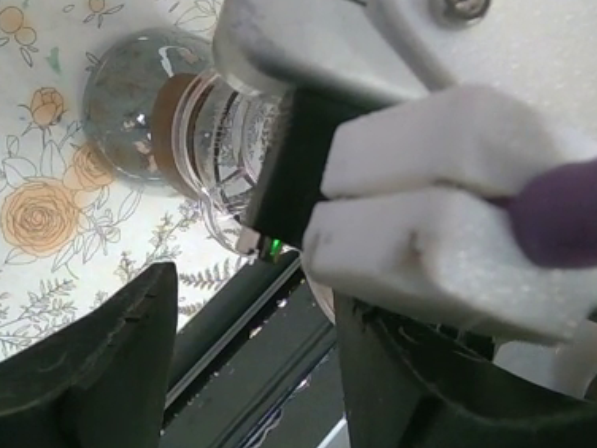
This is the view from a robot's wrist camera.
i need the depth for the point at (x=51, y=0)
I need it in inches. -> roughly 11.4 in
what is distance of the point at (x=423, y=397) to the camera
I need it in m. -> roughly 0.073 m
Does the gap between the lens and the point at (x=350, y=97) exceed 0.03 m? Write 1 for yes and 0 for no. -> 1
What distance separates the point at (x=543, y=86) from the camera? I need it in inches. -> roughly 2.4 in
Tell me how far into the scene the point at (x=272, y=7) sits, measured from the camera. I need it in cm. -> roughly 6.0 cm
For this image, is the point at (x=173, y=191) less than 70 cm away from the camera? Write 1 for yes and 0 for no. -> 1
